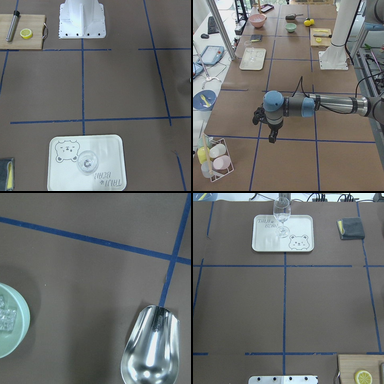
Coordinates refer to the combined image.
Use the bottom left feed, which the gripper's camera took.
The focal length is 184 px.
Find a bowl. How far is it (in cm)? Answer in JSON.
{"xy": [16, 342], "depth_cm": 33.2}
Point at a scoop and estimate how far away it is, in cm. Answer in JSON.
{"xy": [151, 356], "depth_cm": 31.7}
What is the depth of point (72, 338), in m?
0.354
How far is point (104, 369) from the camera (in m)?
0.355
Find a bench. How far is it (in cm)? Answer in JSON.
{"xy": [82, 272], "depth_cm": 34.1}
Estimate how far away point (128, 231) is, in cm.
32.8
